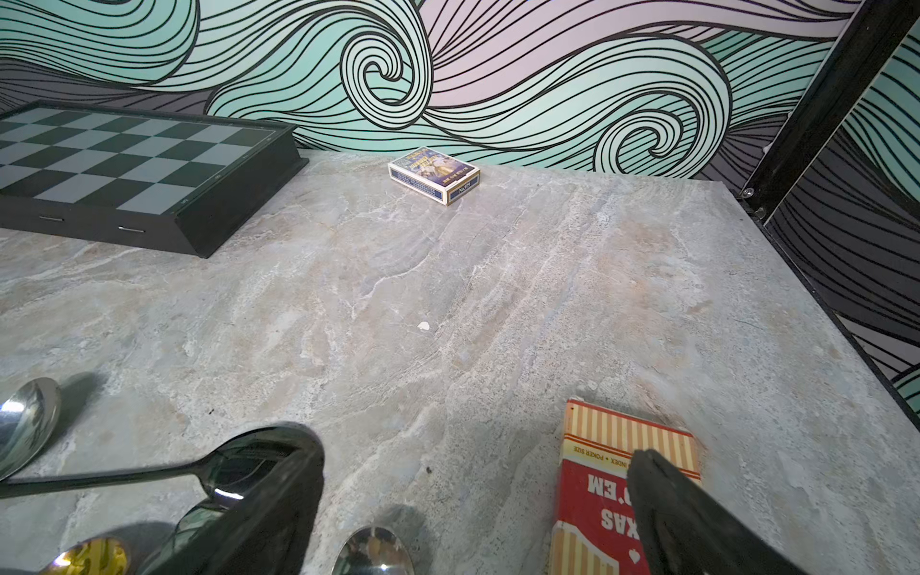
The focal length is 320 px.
With respect to the gripper tips, the lateral displacement of the spoon located at <372, 554> is 4.4 centimetres left.
